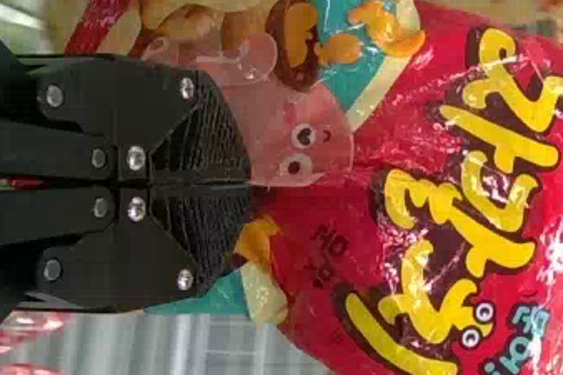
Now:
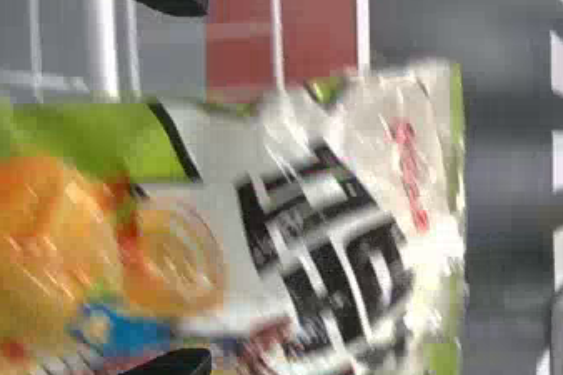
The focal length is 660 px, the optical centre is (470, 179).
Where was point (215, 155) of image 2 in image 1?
out of view
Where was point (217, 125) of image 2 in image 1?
out of view
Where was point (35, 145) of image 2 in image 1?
out of view
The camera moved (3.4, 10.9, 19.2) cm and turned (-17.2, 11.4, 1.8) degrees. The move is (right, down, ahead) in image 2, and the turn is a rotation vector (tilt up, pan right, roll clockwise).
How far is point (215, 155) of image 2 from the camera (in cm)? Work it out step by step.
Match in image 1: out of view, so can't triangulate
Estimated depth ≈ 23.1 cm
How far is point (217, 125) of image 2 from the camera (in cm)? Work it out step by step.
Match in image 1: out of view, so can't triangulate
Estimated depth ≈ 23.4 cm
